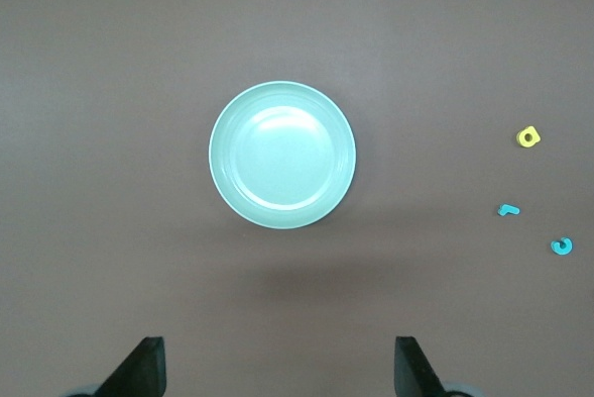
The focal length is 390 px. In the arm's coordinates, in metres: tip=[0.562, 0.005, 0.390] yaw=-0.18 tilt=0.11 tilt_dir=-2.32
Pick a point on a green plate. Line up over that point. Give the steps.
Green plate: at (282, 155)
Spot straight below the gripper: (314, 192)
Offset right in the image ≈ -0.044 m
Offset up in the image ≈ 0.052 m
Image right, in the arm's axes = (cos(yaw), sin(yaw)) = (cos(-0.18), sin(-0.18)) = (0.984, -0.179)
Image up, in the arm's axes = (-sin(yaw), cos(yaw)) = (0.179, 0.984)
Move = offset right * image right + offset up * image up = -0.044 * (0.984, -0.179) + 0.052 * (0.179, 0.984) = (-0.034, 0.059) m
Target = tip + move = (0.562, 0.005) + (-0.034, 0.059) = (0.528, 0.064) m
Distance to move = sqrt((-0.034)^2 + 0.059^2) = 0.068 m
Lined up to begin with (within 0.02 m)? 0.068 >= 0.02, so no
